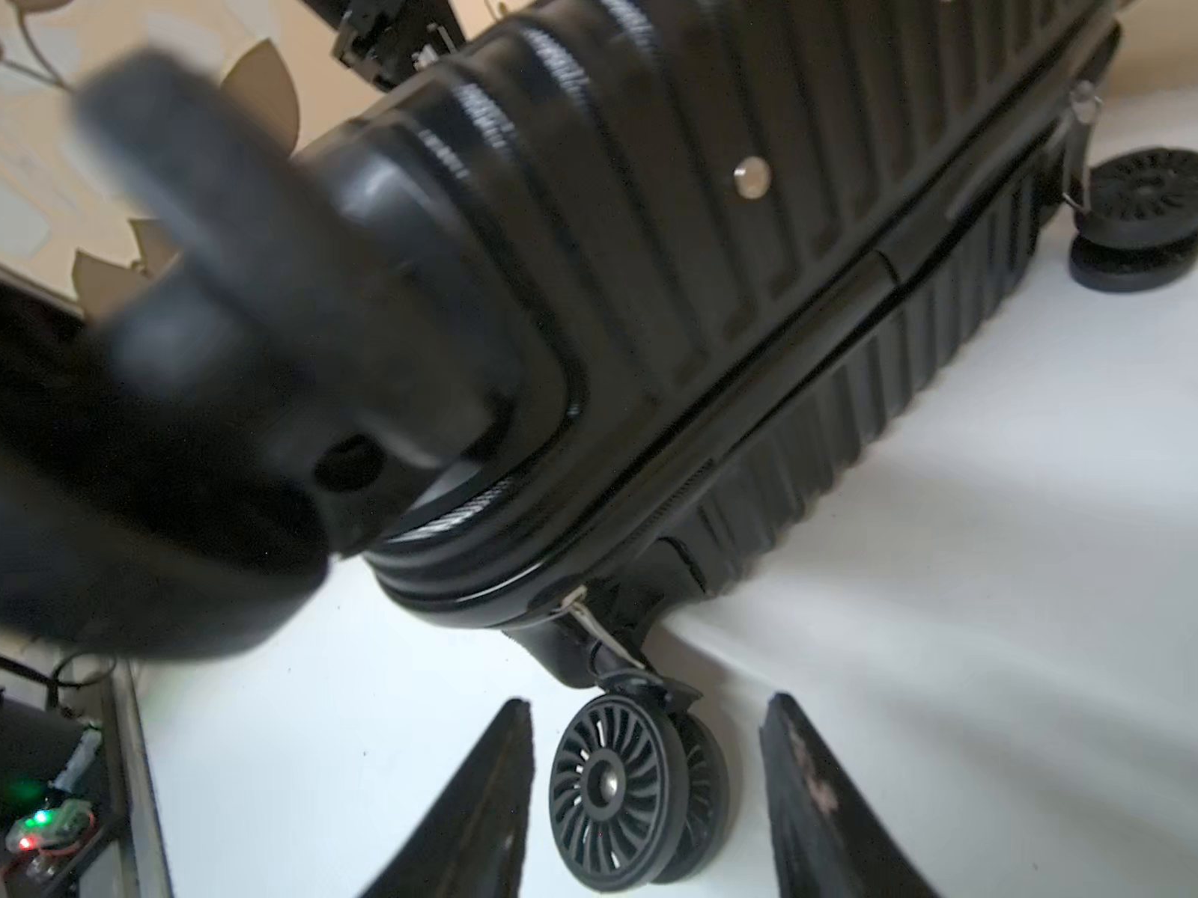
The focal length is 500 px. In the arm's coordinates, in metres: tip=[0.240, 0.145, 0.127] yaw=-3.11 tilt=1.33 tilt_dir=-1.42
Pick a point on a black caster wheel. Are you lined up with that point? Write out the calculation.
Black caster wheel: at (1104, 269)
Going straight down, the gripper lands at: (782, 868)
Offset right in the picture ≈ 0.210 m
Offset up in the picture ≈ 0.204 m
Picture right, in the arm's axes = (cos(yaw), sin(yaw)) = (cos(-3.11), sin(-3.11)) = (-1.000, -0.032)
Picture up, in the arm's axes = (-sin(yaw), cos(yaw)) = (0.032, -1.000)
Move = offset right × picture right + offset up × picture up = 0.210 × (-1.000, -0.032) + 0.204 × (0.032, -1.000) = (-0.203, -0.211) m
Goal = tip + move = (0.240, 0.145) + (-0.203, -0.211) = (0.037, -0.066) m
Length of the move = √((-0.203)² + (-0.211)²) = 0.293 m
Lined up (within 0.02 m)? 0.293 ≥ 0.02, so no
